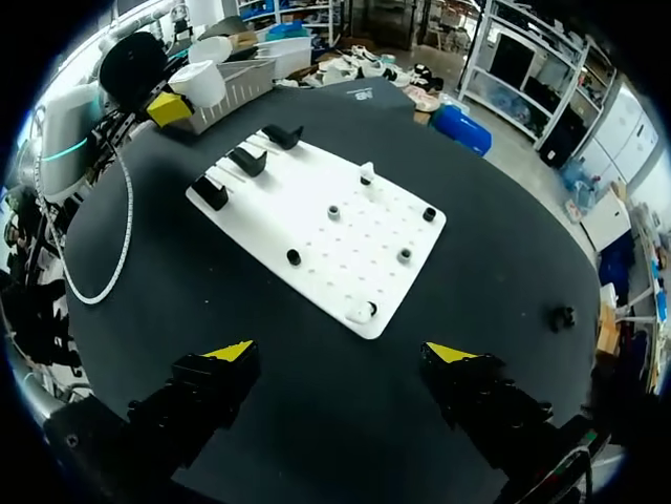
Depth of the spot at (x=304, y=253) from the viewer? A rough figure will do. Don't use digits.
twenty centimetres
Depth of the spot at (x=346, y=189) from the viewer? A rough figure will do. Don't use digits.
twenty-three centimetres
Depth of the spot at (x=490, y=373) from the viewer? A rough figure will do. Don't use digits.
six centimetres
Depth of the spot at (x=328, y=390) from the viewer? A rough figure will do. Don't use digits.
sixteen centimetres
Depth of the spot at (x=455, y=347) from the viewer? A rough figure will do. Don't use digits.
eighteen centimetres
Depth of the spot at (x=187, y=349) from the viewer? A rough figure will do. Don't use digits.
seventeen centimetres
